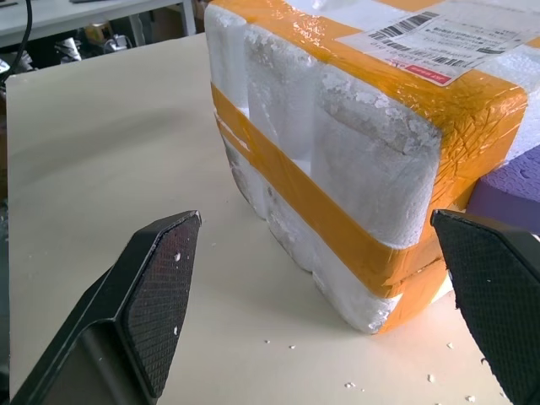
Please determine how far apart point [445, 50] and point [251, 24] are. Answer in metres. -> 0.103
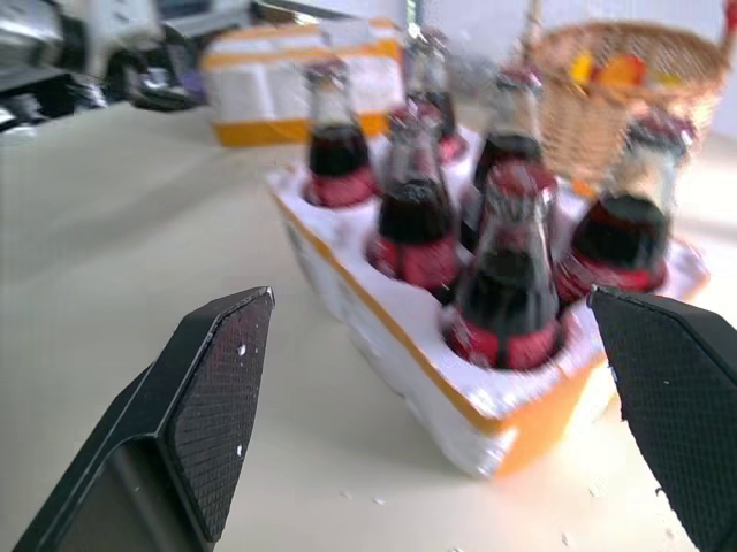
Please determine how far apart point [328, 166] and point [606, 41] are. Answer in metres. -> 0.431
